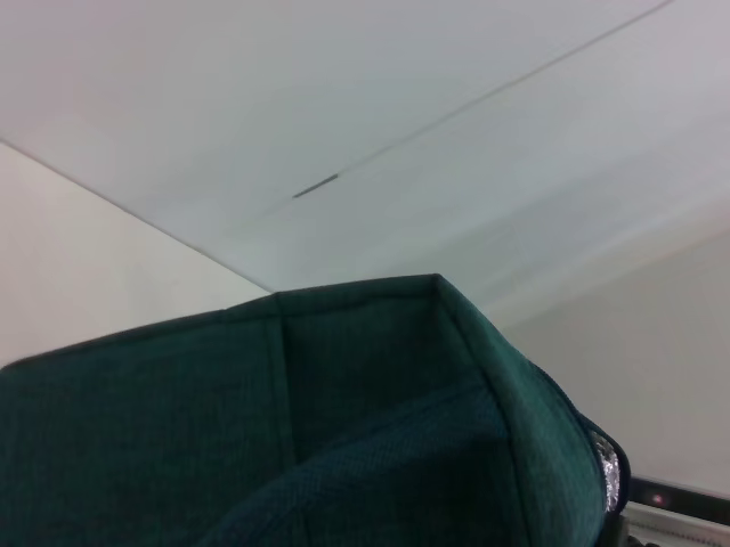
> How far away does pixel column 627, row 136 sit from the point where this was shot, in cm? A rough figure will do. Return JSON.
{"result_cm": 71}
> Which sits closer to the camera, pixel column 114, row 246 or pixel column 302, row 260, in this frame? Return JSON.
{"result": "pixel column 114, row 246"}
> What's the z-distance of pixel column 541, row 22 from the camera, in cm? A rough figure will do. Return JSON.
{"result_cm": 48}
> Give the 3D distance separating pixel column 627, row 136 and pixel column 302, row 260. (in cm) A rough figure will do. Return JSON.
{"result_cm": 36}
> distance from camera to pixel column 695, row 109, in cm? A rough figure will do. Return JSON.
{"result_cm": 71}
